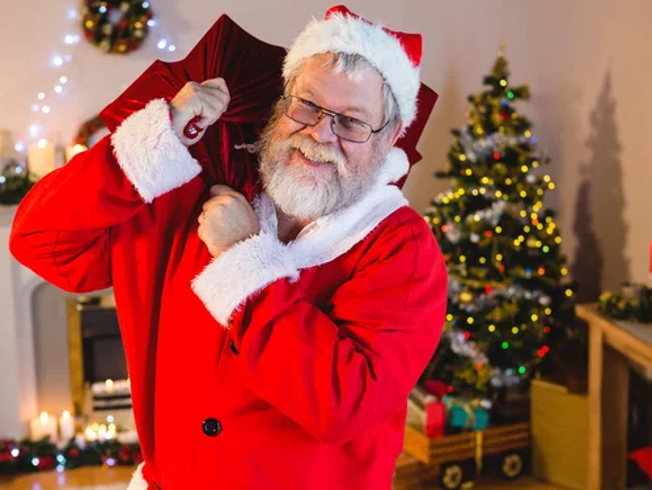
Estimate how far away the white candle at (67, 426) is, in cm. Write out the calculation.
Edge pixels: (63, 410), (66, 443)
Physical size ~ 17.9 cm
Apparent size = sqrt((66 - 63)**2 + (443 - 410)**2) = 33 px
Focal length ~ 650 px
Distance from the camera = focal length * physical size / apparent size = 650 * 17.9 / 33 = 352.6 cm
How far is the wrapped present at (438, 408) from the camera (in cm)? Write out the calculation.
Edge pixels: (436, 380), (438, 437)
Physical size ~ 27.1 cm
Apparent size = sqrt((438 - 436)**2 + (437 - 380)**2) = 57 px
Distance from the camera = focal length * physical size / apparent size = 650 * 27.1 / 57 = 309.0 cm
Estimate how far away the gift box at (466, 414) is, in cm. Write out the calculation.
Edge pixels: (445, 414), (489, 414)
Physical size ~ 21.0 cm
Apparent size = 489 - 445 = 44 px
Distance from the camera = focal length * physical size / apparent size = 650 * 21.0 / 44 = 310.2 cm
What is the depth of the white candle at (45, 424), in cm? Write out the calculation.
Edge pixels: (43, 411), (43, 438)
Physical size ~ 14.9 cm
Apparent size = 438 - 411 = 27 px
Distance from the camera = focal length * physical size / apparent size = 650 * 14.9 / 27 = 358.7 cm
